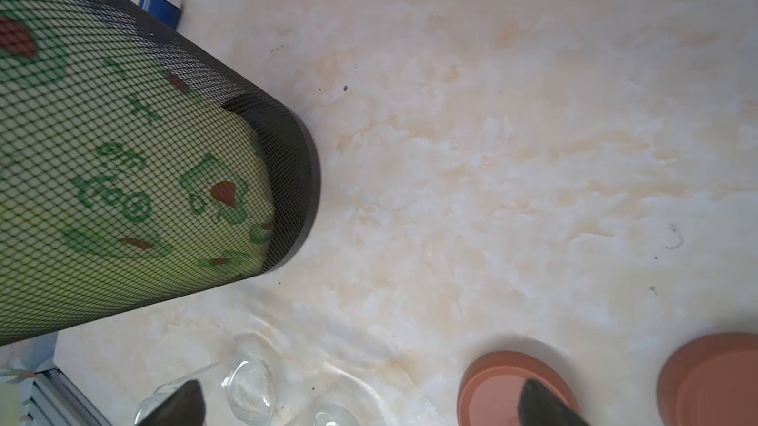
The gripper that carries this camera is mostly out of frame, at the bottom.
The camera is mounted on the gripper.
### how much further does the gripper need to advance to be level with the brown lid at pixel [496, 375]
About 9.9 centimeters along the axis.

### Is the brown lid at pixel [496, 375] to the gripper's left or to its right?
Looks like right.

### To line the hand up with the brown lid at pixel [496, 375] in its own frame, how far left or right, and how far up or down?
Move the gripper 9.7 centimeters to the right and 10.8 centimeters down.

